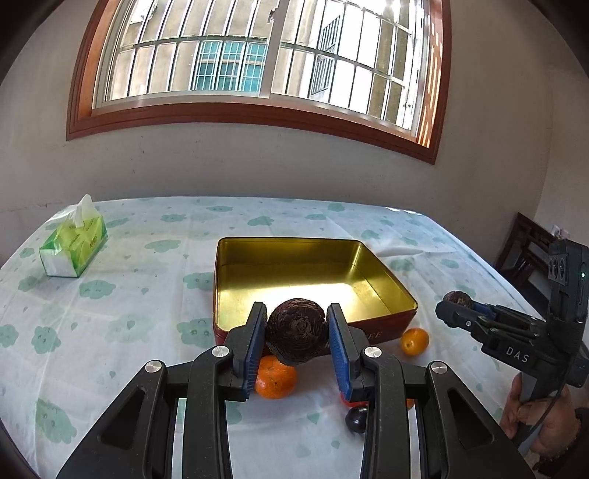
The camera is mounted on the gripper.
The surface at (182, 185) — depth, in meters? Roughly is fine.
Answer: 0.66 m
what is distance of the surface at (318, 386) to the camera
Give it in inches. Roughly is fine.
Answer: 8 in
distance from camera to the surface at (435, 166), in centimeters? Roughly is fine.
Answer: 87 cm
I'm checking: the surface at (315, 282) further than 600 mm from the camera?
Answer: no
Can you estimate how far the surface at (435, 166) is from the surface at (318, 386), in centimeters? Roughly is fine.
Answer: 107 cm
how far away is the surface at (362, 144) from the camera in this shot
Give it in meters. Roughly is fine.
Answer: 0.75 m
